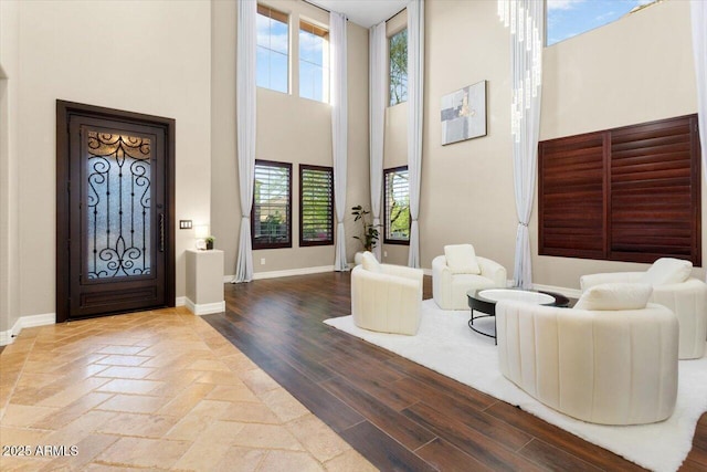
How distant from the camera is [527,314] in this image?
88.7 inches

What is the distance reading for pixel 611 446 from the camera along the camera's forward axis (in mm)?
1811

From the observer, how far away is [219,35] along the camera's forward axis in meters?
6.67

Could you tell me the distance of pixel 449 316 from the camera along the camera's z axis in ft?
14.0

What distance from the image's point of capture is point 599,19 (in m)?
5.13

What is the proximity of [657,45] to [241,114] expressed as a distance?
21.5 feet

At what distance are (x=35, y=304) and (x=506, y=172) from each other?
22.9ft

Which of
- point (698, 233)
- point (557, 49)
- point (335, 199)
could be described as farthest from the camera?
point (335, 199)

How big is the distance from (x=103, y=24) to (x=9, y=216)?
2.58 meters

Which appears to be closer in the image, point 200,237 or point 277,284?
point 200,237

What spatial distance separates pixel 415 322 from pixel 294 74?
6.41m

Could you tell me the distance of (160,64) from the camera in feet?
15.7

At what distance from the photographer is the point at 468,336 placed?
11.6 feet

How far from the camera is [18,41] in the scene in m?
3.84

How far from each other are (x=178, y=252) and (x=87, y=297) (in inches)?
45.1

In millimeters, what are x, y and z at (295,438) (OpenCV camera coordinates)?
(-322, 1121, 1946)

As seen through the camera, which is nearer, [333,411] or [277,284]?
[333,411]

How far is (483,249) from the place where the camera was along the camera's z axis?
6586 mm

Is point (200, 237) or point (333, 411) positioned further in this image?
point (200, 237)

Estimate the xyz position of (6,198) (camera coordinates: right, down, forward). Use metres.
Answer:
(-3.44, -0.37, 3.48)

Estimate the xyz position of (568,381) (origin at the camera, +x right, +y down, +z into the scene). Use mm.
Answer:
(1261, 856, 2059)

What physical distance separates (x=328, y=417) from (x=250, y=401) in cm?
58

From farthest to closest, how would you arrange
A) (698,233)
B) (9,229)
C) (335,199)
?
(335,199)
(698,233)
(9,229)
